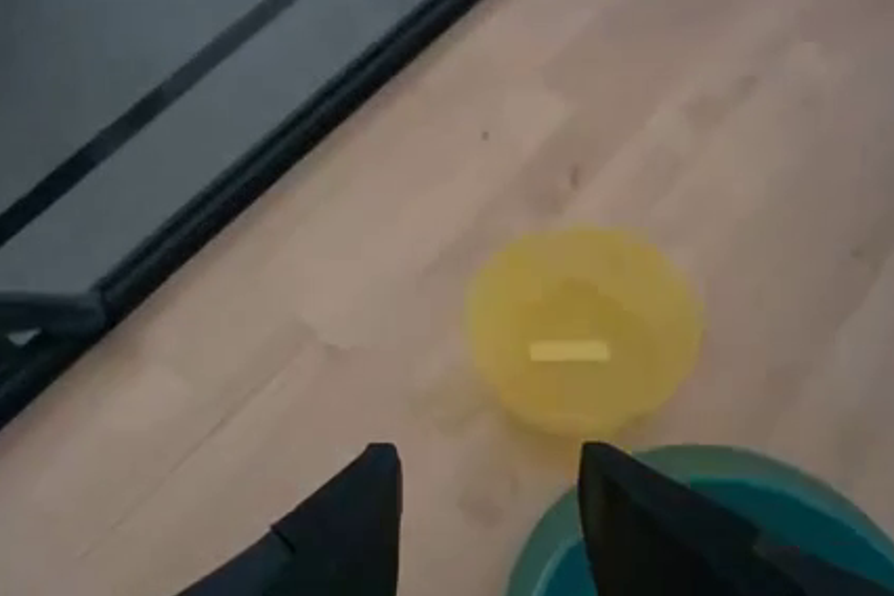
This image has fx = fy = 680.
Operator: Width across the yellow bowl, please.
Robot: About 0.117 meters.
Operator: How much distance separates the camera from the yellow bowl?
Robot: It's roughly 0.400 meters from the lens.
